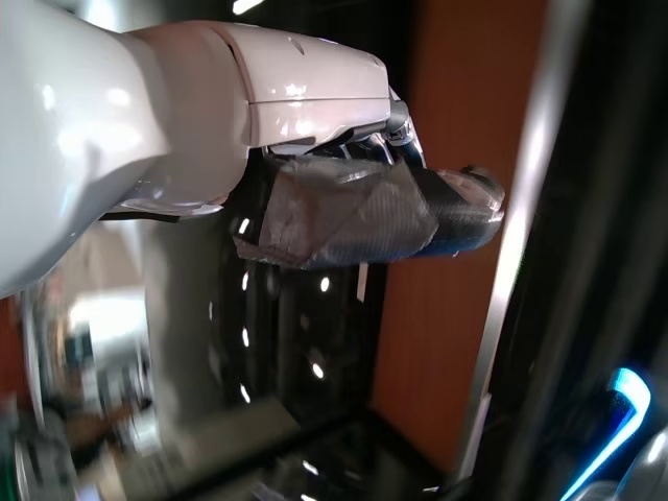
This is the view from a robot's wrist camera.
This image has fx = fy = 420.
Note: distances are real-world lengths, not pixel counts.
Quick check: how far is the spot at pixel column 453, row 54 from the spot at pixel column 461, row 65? 0.026 m
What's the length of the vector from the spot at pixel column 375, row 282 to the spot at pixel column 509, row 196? 0.349 m
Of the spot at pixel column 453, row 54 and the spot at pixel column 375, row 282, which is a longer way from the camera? the spot at pixel column 375, row 282
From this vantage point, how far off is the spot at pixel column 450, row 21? 0.649 m
